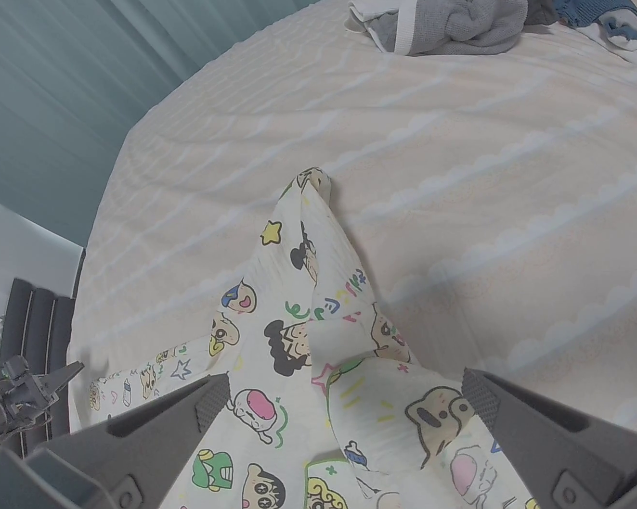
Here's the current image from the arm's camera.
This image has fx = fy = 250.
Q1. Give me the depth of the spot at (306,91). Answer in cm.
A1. That's 33.7cm.

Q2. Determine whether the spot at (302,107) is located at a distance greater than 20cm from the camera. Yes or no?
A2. yes

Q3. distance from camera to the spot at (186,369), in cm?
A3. Depth: 22.2cm.

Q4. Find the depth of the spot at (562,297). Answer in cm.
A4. 12.4cm.

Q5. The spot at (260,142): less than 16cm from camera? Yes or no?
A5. no

